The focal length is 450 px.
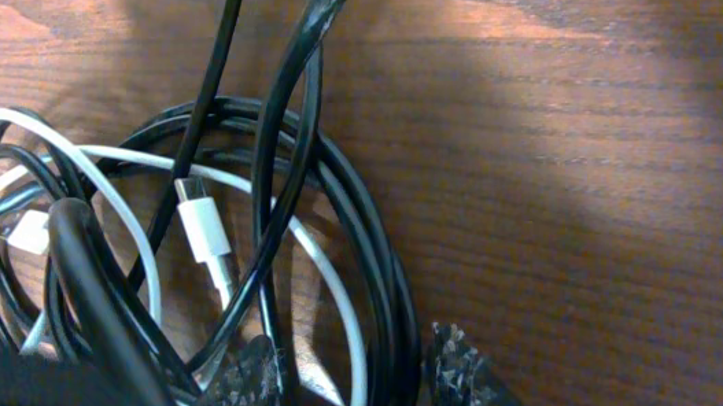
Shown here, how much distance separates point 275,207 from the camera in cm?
10.5

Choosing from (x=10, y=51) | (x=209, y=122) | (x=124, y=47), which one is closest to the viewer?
(x=209, y=122)

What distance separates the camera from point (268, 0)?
0.427 ft

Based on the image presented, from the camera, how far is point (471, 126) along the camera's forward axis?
10.3cm

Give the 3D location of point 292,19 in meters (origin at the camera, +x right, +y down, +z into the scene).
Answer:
(-0.019, -0.051, 0.126)

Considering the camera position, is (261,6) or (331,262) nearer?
(331,262)

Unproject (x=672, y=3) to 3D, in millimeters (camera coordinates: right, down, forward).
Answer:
(61, -39, 91)

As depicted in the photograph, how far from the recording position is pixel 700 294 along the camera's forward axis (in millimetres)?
83

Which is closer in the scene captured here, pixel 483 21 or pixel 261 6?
pixel 483 21

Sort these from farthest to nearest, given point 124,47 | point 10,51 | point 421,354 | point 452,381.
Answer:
point 10,51 → point 124,47 → point 421,354 → point 452,381

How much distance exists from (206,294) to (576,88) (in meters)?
0.106

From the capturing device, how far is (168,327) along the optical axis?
0.419 ft

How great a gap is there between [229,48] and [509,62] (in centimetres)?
8.0

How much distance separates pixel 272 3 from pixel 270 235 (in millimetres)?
70

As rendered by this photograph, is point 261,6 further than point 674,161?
Yes

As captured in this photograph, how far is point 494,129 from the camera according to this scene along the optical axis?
101 mm

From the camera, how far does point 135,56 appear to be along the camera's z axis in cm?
14.9

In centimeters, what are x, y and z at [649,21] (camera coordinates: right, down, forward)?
(5.8, -3.6, 9.2)

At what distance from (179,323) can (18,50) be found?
14.1cm

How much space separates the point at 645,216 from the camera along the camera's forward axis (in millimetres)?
88

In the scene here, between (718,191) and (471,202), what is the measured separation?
4.4cm

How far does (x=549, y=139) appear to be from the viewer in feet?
0.316

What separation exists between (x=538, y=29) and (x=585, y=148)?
29 millimetres
